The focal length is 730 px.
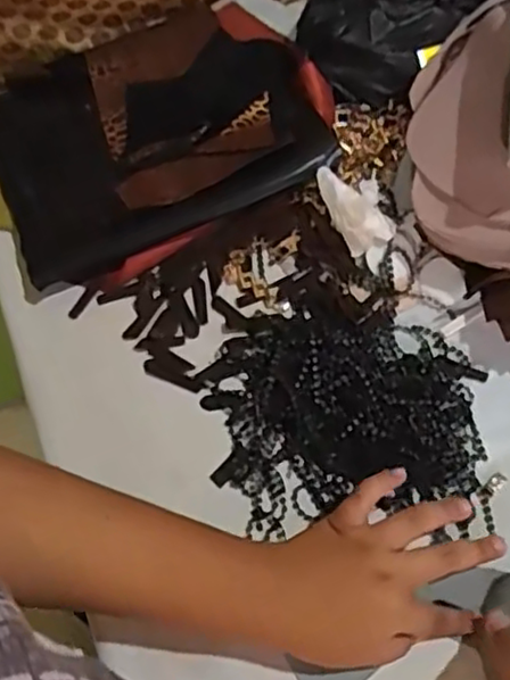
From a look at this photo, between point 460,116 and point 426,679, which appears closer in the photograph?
point 426,679

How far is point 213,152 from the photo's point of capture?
1.851ft

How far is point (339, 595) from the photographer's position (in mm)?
404

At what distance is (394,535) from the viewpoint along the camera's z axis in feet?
1.389

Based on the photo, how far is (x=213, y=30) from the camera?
2.057 feet

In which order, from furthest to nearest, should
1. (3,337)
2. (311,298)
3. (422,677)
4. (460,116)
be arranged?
(3,337) → (311,298) → (460,116) → (422,677)

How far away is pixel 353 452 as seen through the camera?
48.0cm

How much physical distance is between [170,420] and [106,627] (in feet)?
0.458

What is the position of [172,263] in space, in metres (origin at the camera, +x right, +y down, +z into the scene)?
(-0.062, -0.058, 0.548)

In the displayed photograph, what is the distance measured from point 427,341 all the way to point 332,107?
19.7 cm

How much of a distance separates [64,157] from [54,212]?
2.04 inches

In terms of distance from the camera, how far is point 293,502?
0.484m

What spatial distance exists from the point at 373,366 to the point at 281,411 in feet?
0.225

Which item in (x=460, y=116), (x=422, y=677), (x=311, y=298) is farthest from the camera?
(x=311, y=298)

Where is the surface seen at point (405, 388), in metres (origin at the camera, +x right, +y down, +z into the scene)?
(0.098, 0.032, 0.480)

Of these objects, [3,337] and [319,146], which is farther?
[3,337]

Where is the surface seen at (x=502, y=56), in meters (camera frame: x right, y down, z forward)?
(0.154, -0.177, 0.459)

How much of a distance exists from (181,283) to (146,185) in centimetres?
8.0

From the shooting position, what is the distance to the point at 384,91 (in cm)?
56.4

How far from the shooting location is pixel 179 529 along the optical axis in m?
0.397

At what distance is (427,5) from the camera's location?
0.524 meters

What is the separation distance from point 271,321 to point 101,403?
135 millimetres
